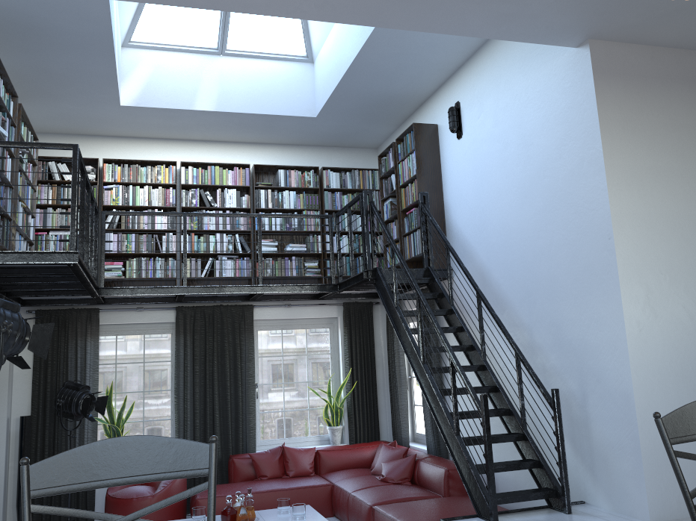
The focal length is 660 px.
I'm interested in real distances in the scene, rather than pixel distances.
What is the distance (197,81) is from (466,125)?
3.15 metres

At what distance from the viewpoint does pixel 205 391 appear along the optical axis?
26.0ft

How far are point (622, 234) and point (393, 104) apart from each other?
3748 mm

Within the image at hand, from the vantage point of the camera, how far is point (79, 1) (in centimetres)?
517

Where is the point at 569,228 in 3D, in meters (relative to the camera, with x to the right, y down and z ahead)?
(1.67, -0.24, 4.99)

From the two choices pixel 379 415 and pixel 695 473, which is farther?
pixel 379 415

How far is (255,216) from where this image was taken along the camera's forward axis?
25.0ft

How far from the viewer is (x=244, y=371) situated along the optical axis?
8145 millimetres

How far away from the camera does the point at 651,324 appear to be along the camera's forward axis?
449 centimetres

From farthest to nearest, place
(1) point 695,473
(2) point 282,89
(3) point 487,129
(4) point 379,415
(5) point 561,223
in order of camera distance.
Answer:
1. (4) point 379,415
2. (2) point 282,89
3. (3) point 487,129
4. (5) point 561,223
5. (1) point 695,473

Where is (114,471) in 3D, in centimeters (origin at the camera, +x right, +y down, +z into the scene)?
(-51, 46, 146)

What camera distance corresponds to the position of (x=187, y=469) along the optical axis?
1479mm

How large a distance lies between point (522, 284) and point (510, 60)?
197 cm

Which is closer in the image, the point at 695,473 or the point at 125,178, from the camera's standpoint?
the point at 695,473

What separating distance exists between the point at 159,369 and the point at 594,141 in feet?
18.7

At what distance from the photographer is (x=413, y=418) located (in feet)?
27.2

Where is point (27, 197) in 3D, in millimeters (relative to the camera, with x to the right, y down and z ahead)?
(-3201, -631, 6605)

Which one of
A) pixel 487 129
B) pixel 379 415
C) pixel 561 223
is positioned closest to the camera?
pixel 561 223

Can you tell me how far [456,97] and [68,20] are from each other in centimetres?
372

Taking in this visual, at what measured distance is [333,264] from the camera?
25.5ft

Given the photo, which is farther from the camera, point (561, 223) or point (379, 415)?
point (379, 415)

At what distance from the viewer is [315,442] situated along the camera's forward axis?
8456 mm

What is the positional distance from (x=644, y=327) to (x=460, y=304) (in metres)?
2.46
